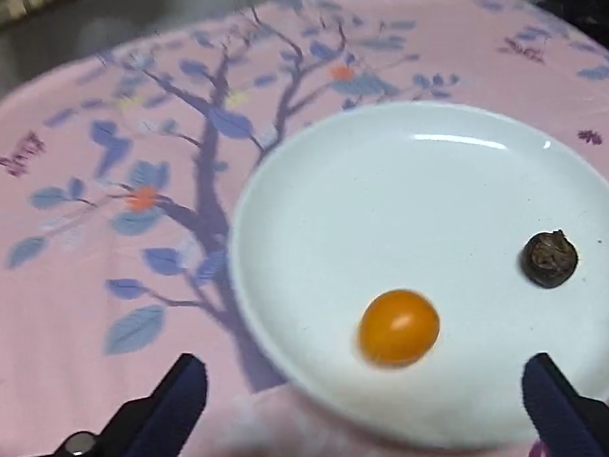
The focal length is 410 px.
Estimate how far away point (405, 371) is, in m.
0.198
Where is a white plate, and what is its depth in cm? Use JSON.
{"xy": [435, 128], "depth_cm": 31.0}
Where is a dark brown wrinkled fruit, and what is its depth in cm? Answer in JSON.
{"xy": [550, 260], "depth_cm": 22.4}
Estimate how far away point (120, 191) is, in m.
0.281
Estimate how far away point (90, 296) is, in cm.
22.1
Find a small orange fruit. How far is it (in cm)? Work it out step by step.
Pixel: (400, 328)
Edge pixels: (367, 362), (425, 299)
Span in the image = sqrt((425 - 367)^2 + (362 - 299)^2) = 86 px
Physical span: about 4.0 cm
Depth = focal length * physical span / span in the image = 410 * 4.0 / 86 = 19.1 cm
